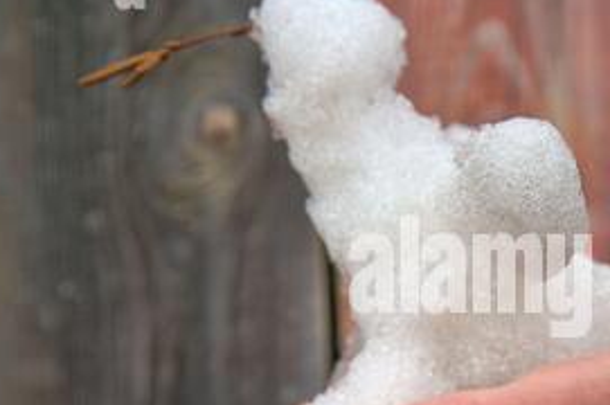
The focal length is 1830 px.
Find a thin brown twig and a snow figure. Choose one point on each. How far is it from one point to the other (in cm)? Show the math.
Thin brown twig: at (156, 57), depth ~ 76.1 cm
Snow figure: at (446, 226), depth ~ 74.8 cm
Difference across the image ~ 14.0 cm
Depth difference = 76.1 - 74.8 = 1.3 cm
Distance = sqrt(difference across the image**2 + depth difference**2) = sqrt(14.0**2 + 1.3**2) = 14.1 cm
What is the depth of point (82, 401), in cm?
97.2
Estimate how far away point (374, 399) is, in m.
0.770
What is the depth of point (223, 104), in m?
0.965
